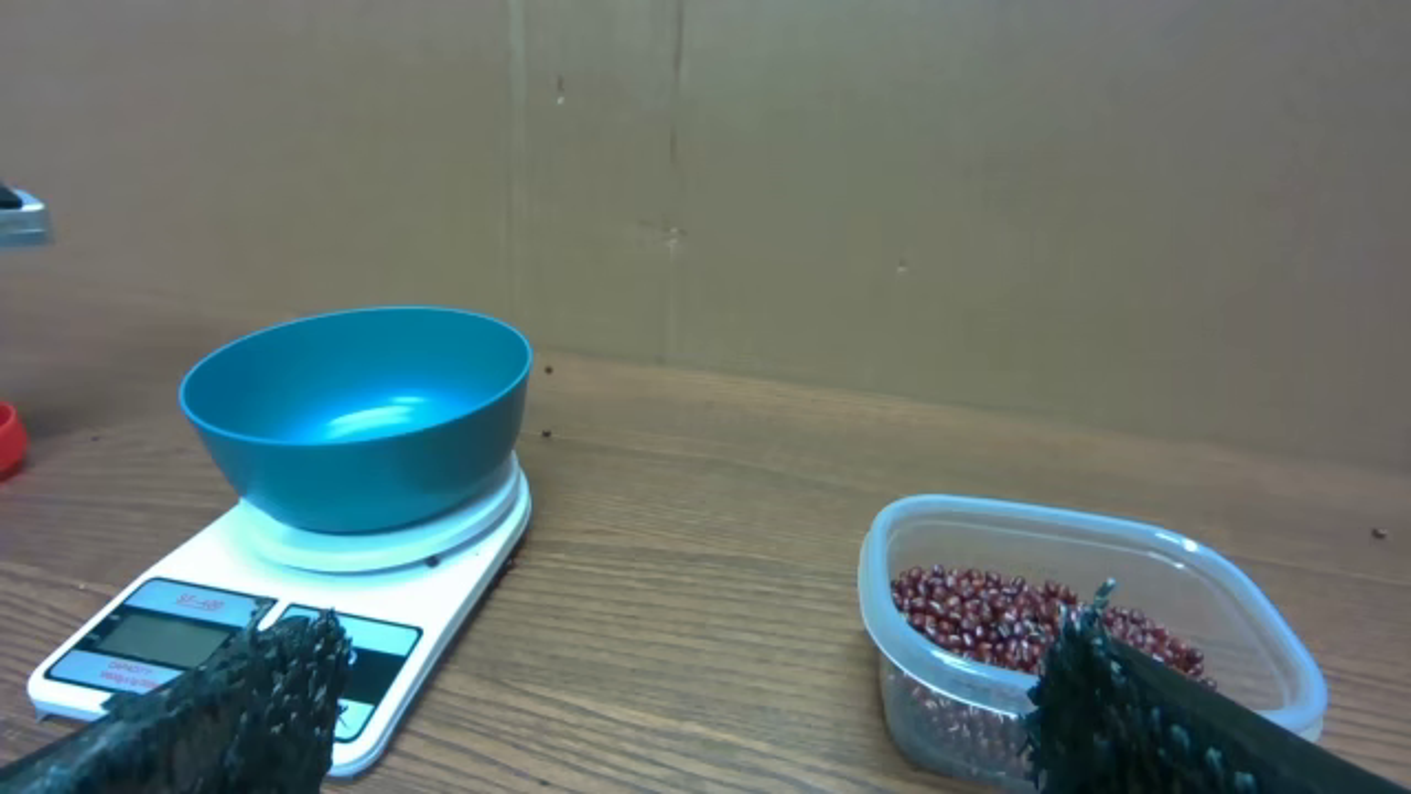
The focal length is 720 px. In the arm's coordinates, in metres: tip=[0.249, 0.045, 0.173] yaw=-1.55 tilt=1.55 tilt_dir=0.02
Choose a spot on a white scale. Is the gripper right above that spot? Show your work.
White scale: at (404, 581)
Spot straight below the gripper: below the picture
Offset right in the picture ≈ -0.132 m
Offset up in the picture ≈ 0.193 m
Picture right, in the arm's axes = (cos(yaw), sin(yaw)) = (cos(-1.55), sin(-1.55)) = (0.021, -1.000)
Picture up, in the arm's axes = (-sin(yaw), cos(yaw)) = (1.000, 0.021)
Move = offset right · picture right + offset up · picture up = -0.132 · (0.021, -1.000) + 0.193 · (1.000, 0.021) = (0.190, 0.136) m
New position = tip + move = (0.249, 0.045) + (0.190, 0.136) = (0.439, 0.181) m
Length of the move = √(0.190² + 0.136²) = 0.234 m
Lined up (within 0.02 m)? 0.234 ≥ 0.02, so no
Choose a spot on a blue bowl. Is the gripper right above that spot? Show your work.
Blue bowl: at (356, 409)
Spot straight below the gripper: below the picture
Offset right in the picture ≈ -0.206 m
Offset up in the picture ≈ 0.316 m
Picture right, in the arm's axes = (cos(yaw), sin(yaw)) = (cos(-1.55), sin(-1.55)) = (0.021, -1.000)
Picture up, in the arm's axes = (-sin(yaw), cos(yaw)) = (1.000, 0.021)
Move = offset right · picture right + offset up · picture up = -0.206 · (0.021, -1.000) + 0.316 · (1.000, 0.021) = (0.312, 0.213) m
New position = tip + move = (0.249, 0.045) + (0.312, 0.213) = (0.561, 0.258) m
Length of the move = √(0.312² + 0.213²) = 0.378 m
Lined up (within 0.02 m)? 0.378 ≥ 0.02, so no
